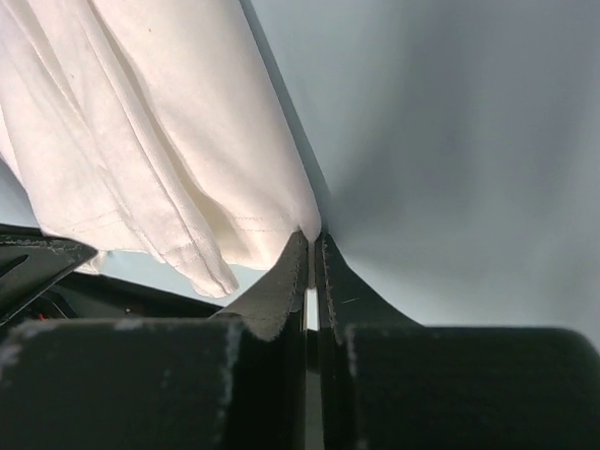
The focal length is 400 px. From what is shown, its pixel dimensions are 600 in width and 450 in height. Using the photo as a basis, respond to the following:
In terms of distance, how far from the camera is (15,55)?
17.3cm

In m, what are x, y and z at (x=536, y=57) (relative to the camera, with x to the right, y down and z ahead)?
(0.049, -0.035, 0.080)

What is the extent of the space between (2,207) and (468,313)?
330 mm

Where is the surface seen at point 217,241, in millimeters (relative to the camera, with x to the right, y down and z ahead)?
(-35, 7, 174)

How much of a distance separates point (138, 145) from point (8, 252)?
14.3cm

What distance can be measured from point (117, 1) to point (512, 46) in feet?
0.394

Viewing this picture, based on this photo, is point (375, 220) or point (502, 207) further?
point (375, 220)

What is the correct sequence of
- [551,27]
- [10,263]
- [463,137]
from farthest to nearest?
[10,263] > [463,137] > [551,27]

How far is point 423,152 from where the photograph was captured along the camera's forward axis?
10.4 cm

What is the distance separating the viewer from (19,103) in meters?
0.189

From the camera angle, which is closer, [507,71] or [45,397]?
[45,397]

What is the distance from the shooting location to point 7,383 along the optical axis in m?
0.036

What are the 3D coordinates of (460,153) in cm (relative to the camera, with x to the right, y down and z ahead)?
(4.1, -1.8, 9.9)

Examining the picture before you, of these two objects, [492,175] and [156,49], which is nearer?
[492,175]

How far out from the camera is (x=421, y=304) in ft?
0.437

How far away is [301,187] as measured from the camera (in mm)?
138

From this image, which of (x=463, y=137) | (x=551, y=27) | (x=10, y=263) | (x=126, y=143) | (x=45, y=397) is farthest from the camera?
(x=10, y=263)

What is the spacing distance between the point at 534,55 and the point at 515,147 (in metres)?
0.021

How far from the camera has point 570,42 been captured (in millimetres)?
76

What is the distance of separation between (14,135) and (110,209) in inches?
2.41

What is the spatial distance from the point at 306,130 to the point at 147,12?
0.064 m

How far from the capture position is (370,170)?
0.380 ft

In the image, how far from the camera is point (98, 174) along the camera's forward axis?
18.8 centimetres
